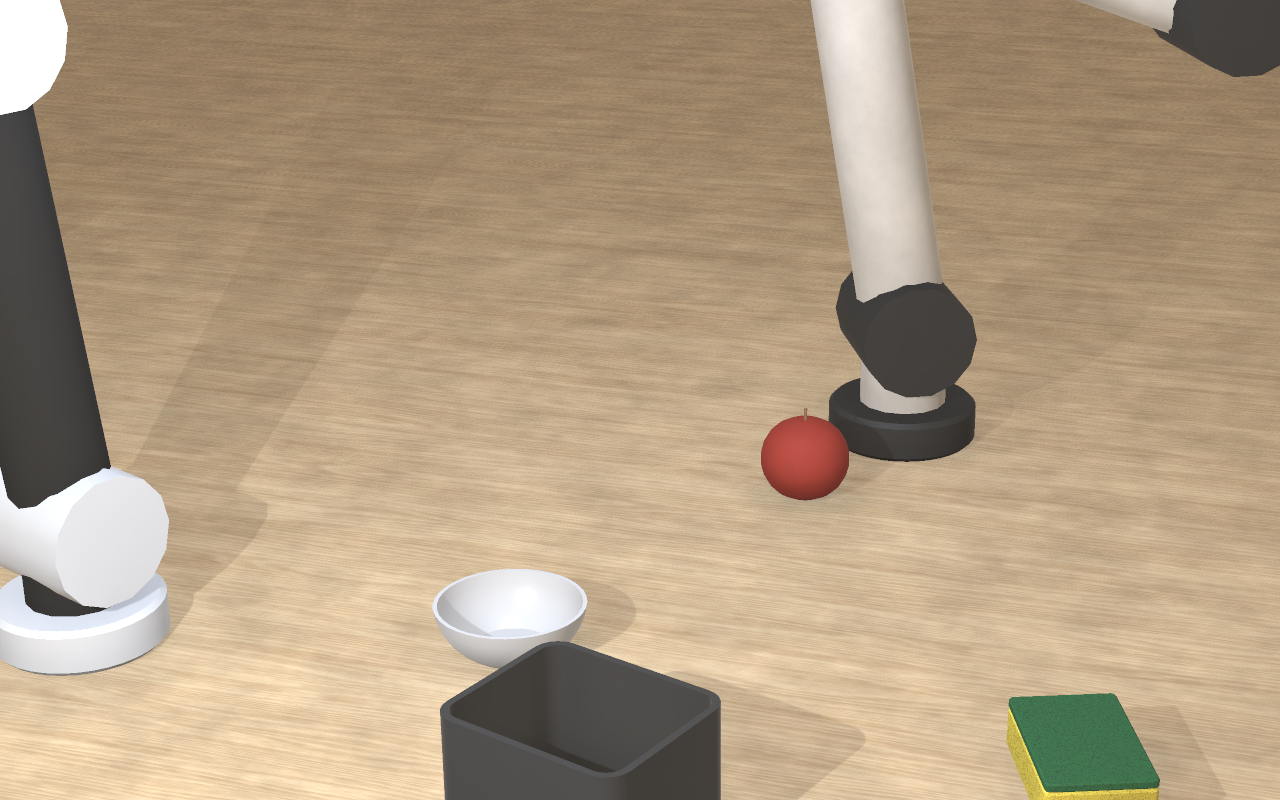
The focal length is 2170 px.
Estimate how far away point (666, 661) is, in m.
1.536
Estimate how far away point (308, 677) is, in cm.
152.2
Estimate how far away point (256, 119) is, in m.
3.006
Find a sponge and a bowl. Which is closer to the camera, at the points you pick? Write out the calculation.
Sponge: pixel (1078, 749), depth ≈ 135.0 cm
Bowl: pixel (508, 613), depth ≈ 158.3 cm
Compare the depths: 135.0 < 158.3
Closer to the camera: sponge
